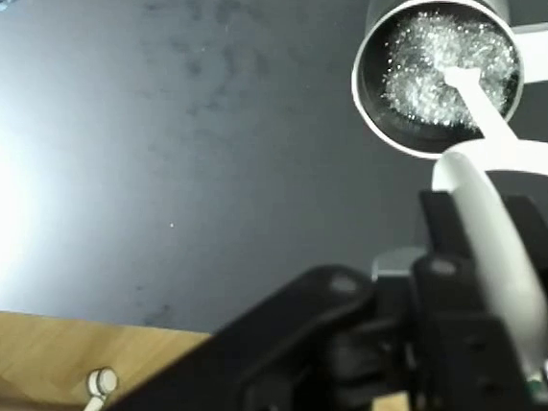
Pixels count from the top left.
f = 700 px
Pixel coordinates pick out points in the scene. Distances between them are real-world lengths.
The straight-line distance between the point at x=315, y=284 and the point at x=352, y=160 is 514 millimeters.
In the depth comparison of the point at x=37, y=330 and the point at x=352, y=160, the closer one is the point at x=352, y=160.
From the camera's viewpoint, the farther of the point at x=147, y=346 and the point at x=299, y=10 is the point at x=147, y=346.
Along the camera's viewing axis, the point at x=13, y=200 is 728 millimeters out.
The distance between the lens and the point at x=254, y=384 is 98 millimeters.
